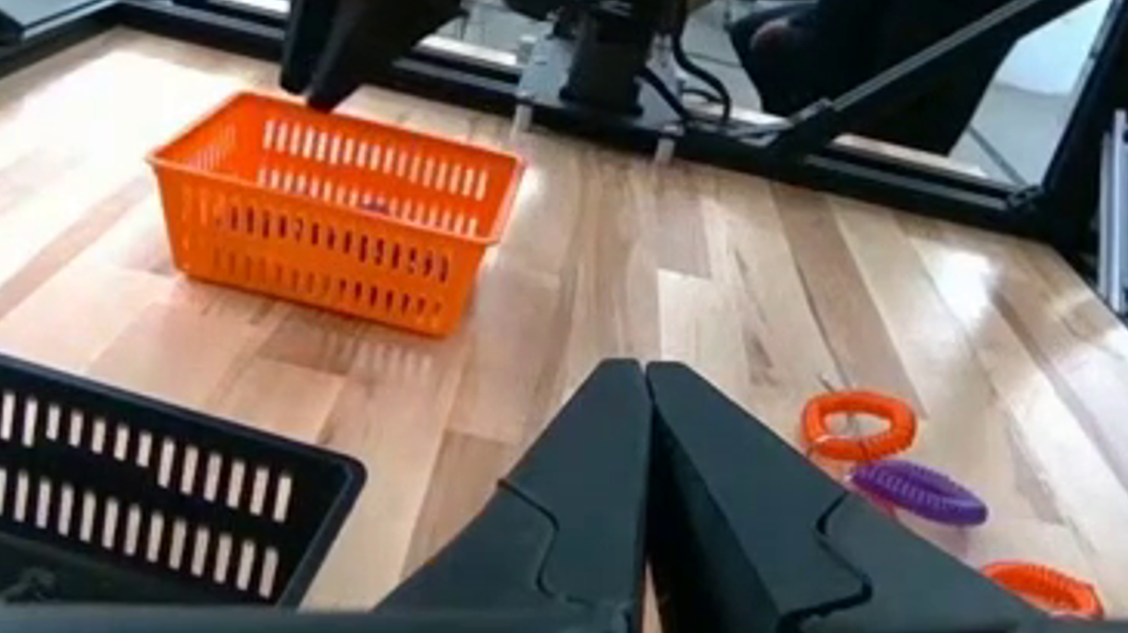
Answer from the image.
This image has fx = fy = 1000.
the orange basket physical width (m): 0.14
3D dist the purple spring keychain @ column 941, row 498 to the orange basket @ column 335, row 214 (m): 0.27
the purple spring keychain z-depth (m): 0.40
